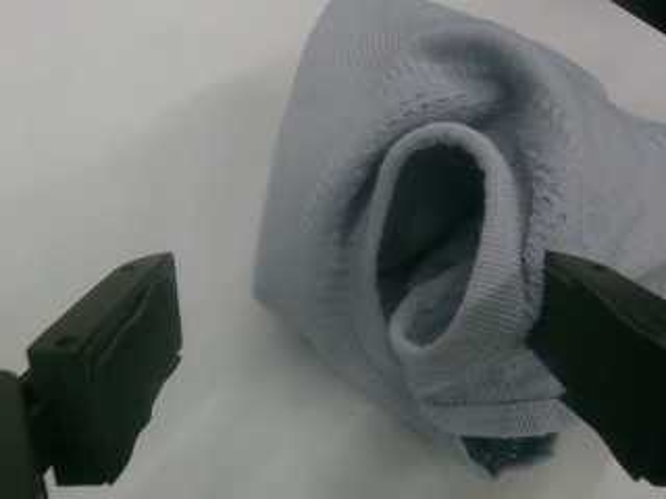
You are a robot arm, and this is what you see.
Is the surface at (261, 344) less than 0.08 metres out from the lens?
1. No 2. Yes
1.
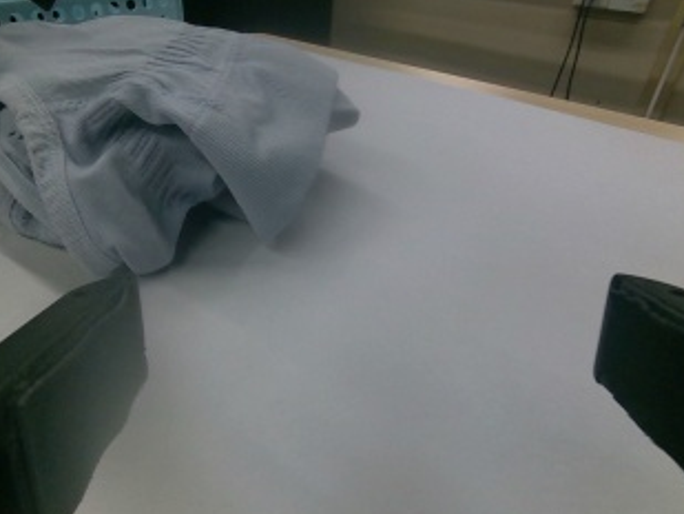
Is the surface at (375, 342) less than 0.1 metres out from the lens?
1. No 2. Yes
1.
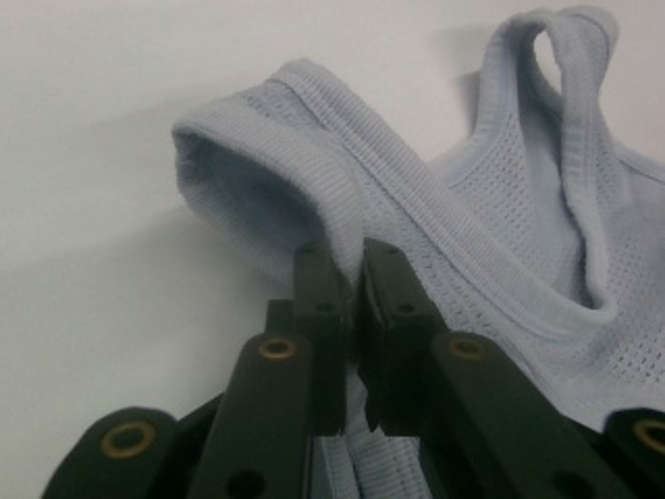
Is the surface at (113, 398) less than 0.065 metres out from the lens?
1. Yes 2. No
2.
